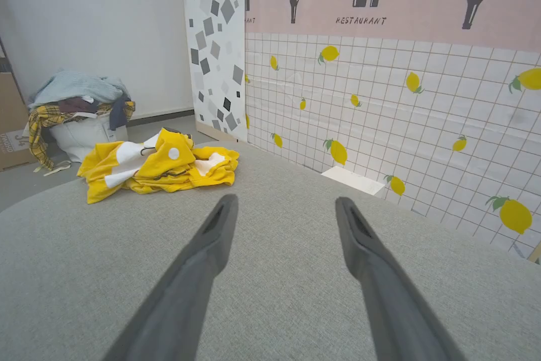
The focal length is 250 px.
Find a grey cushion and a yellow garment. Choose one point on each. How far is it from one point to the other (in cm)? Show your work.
Grey cushion: at (71, 257), depth: about 29.6 cm
Yellow garment: at (151, 166), depth: about 38.2 cm
Difference across the image: about 13.1 cm
Depth difference = 38.2 - 29.6 = 8.6 cm
Distance = sqrt(difference across the image^2 + depth difference^2) = sqrt(13.1^2 + 8.6^2) = 15.7 cm
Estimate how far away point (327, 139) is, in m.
1.021
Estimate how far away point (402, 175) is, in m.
0.860
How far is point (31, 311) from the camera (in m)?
0.240
